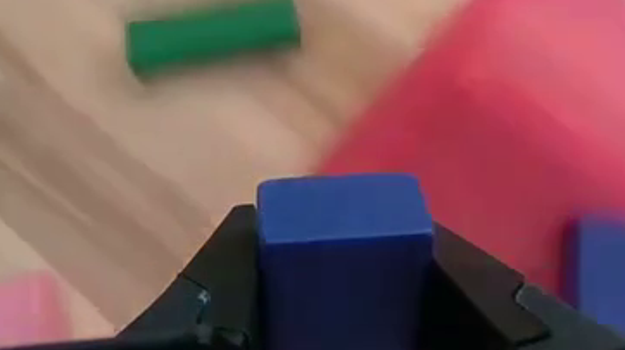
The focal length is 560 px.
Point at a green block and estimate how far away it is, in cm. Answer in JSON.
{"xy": [208, 33], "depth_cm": 23.9}
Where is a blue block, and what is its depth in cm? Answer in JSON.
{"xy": [606, 240], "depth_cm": 19.7}
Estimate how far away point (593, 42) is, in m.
0.25
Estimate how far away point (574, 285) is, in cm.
19.5
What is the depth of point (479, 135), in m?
0.23
